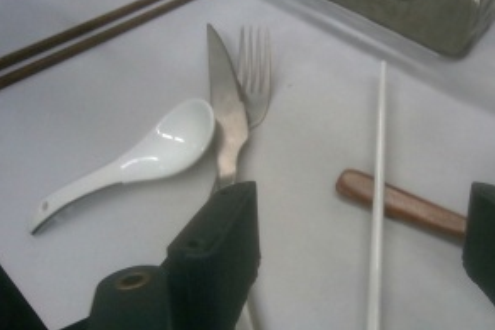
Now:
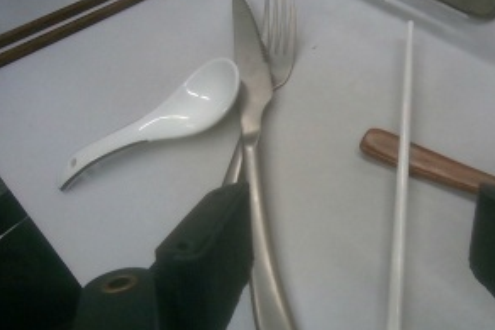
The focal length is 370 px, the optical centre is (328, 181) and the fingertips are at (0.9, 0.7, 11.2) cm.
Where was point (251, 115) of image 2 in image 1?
[228, 156]
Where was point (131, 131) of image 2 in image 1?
[104, 173]
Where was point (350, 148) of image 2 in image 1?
[325, 189]
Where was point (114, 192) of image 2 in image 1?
[87, 235]
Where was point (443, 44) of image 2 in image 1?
[415, 83]
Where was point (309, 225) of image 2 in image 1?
[286, 269]
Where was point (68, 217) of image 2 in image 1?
[39, 262]
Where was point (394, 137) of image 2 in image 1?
[369, 178]
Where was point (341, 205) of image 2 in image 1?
[318, 247]
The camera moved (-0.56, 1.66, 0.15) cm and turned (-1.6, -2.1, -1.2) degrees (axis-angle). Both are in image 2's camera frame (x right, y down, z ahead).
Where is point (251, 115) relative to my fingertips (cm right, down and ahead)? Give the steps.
In image 1: (228, 156)
Lens distortion: small
Corrected for the turn = (228, 156) rotated by (1.6, 2.1, 1.2) degrees = (243, 144)
Parallax in y = 144 − 115 = 29 px
Pixels from centre = 144 − 181 = -37 px
Depth = (focal length × move down − pixels from centre × move ahead) / parallax = (370 × 1.66 − (-37) × 0.15) / 29 = (614.2 − (-5.55)) / 29 = 619.75 / 29 = 21.4 cm
Right of the camera = (x − centre x) × depth / focal length = (251 − 328) × 21.4 / 370 = -4.5 cm
Down from the camera = (y − centre y) × depth / focal length = (115 − 181) × 21.4 / 370 = -3.8 cm
From the fingertips = (right, down, depth) − fingertips = (-4.5, -3.8, 21.4) − (0.9, 0.7, 11.2) = (-5.4, -4.5, 10.2) cm
Between the fingers? no
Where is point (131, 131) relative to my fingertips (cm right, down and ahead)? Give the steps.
In image 1: (104, 173)
Lens distortion: small
Corrected for the turn = (104, 173) rotated by (1.6, 2.1, 1.2) degrees = (122, 158)
Parallax in y = 158 − 131 = 27 px
Pixels from centre = 158 − 181 = -23 px
Depth = (focal length × move down − pixels from centre × move ahead) / parallax = (370 × 1.66 − (-23) × 0.15) / 27 = (614.2 − (-3.45)) / 27 = 617.65 / 27 = 22.9 cm
Right of the camera = (x − centre x) × depth / focal length = (131 − 328) × 22.9 / 370 = -12.2 cm
Down from the camera = (y − centre y) × depth / focal length = (131 − 181) × 22.9 / 370 = -3.1 cm
From the fingertips = (right, down, depth) − fingertips = (-12.2, -3.1, 22.9) − (0.9, 0.7, 11.2) = (-13.1, -3.8, 11.7) cm
Between the fingers? no
